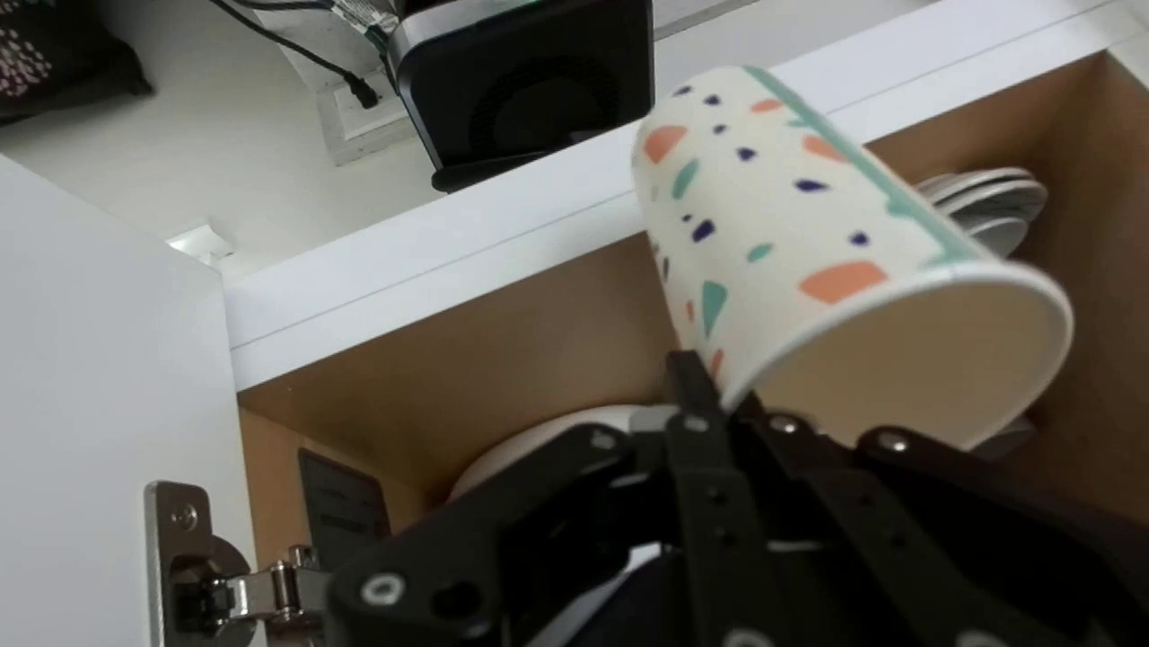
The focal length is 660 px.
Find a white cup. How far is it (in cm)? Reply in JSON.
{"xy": [772, 202], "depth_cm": 15.6}
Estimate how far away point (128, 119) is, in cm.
81.1
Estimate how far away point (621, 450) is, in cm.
11.8
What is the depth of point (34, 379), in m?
0.166
